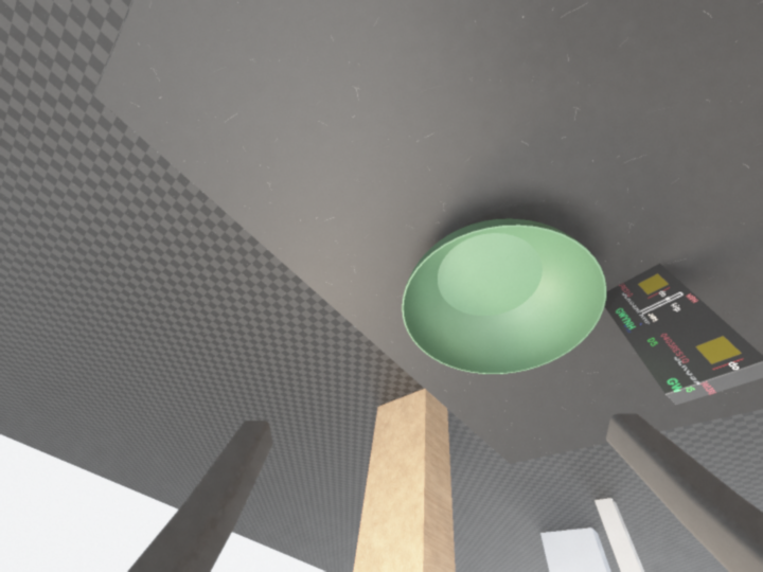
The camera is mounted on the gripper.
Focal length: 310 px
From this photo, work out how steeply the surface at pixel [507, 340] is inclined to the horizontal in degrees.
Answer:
54 degrees
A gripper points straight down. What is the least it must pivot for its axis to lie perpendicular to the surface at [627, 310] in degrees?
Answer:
90 degrees
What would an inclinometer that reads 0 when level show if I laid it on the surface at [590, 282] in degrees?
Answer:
71 degrees
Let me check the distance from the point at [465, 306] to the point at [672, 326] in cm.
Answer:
25.3 centimeters
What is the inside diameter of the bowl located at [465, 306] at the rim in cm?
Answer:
24.9 centimeters
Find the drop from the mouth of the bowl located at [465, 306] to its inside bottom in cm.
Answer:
8.0 centimeters
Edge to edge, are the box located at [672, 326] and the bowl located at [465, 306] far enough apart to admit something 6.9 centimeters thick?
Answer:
no
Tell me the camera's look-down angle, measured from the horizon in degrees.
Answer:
53 degrees
